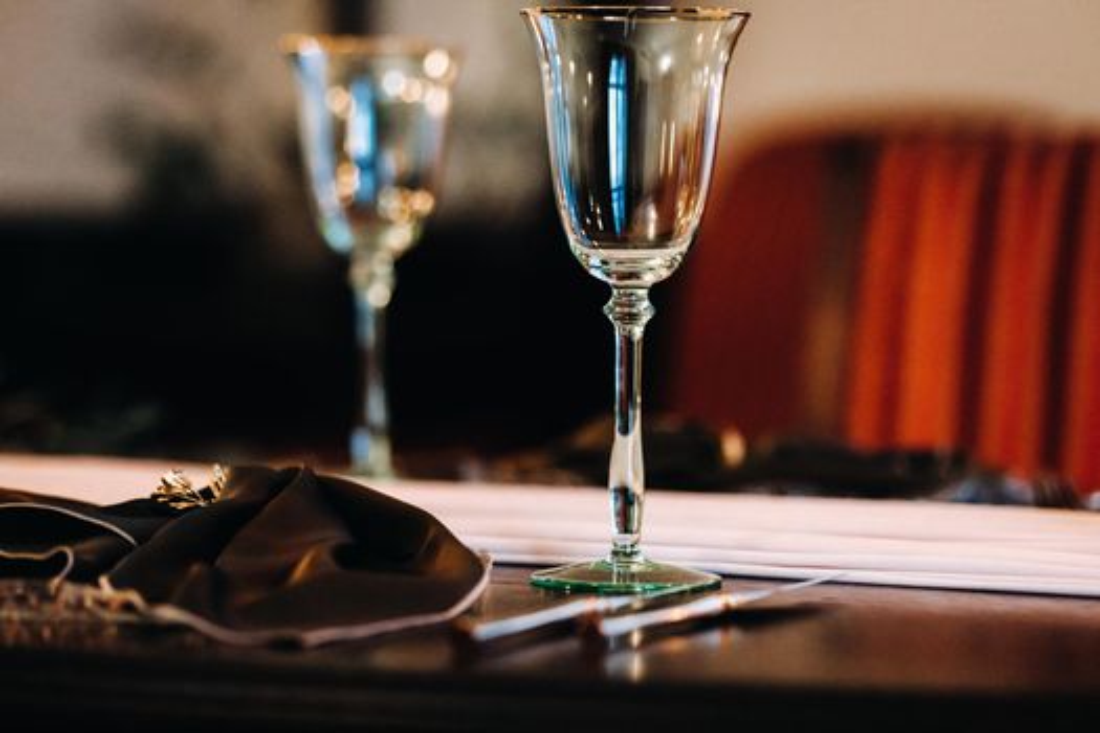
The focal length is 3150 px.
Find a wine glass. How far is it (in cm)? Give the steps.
Pixel: (629, 208)
Edges: (621, 589), (633, 7)
Size in the image = √((633 - 621)² + (589 - 7)²) = 582 px
Actual size ≈ 19.7 cm
Depth = focal length × actual size / size in the image = 3150 × 19.7 / 582 = 106.6 cm
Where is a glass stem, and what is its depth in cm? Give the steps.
Pixel: (627, 421)
Edges: (625, 562), (629, 287)
Size in the image = √((629 - 625)² + (562 - 287)²) = 275 px
Actual size ≈ 9.3 cm
Depth = focal length × actual size / size in the image = 3150 × 9.3 / 275 = 106.5 cm
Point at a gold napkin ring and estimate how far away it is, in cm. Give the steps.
Pixel: (187, 491)
Edges: (154, 495), (227, 480)
Size in the image = √((227 - 154)² + (495 - 480)²) = 75 px
Actual size ≈ 2.6 cm
Depth = focal length × actual size / size in the image = 3150 × 2.6 / 75 = 109.2 cm
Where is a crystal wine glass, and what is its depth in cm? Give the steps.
Pixel: (371, 179)
Edges: (371, 40), (376, 476)
Size in the image = √((376 - 371)² + (476 - 40)²) = 436 px
Actual size ≈ 22.6 cm
Depth = focal length × actual size / size in the image = 3150 × 22.6 / 436 = 163.3 cm
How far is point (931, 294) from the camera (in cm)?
201.5
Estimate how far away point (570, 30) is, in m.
1.06
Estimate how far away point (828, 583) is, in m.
1.10
